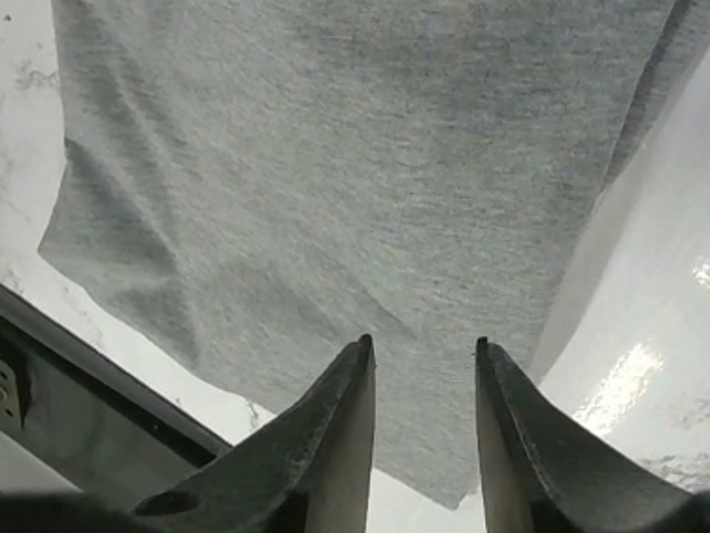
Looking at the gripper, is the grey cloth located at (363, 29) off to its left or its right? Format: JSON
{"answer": "left"}
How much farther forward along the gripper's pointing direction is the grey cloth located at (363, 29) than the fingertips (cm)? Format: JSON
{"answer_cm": 5.7}
